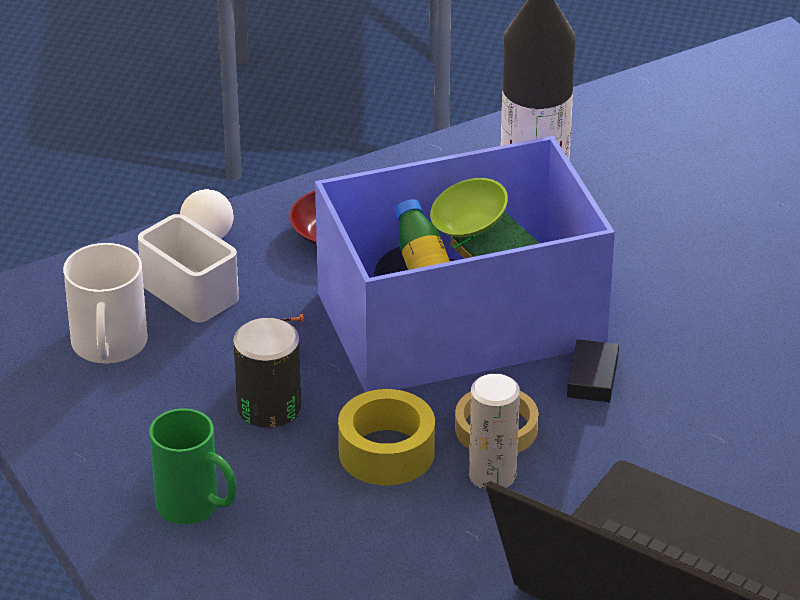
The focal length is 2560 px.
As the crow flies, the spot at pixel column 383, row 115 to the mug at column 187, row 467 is 2.17 m.
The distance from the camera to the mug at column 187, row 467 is 2.76 m.
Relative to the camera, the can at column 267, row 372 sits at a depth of 2.88 m.
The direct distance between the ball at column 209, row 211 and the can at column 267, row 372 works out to 0.35 m.
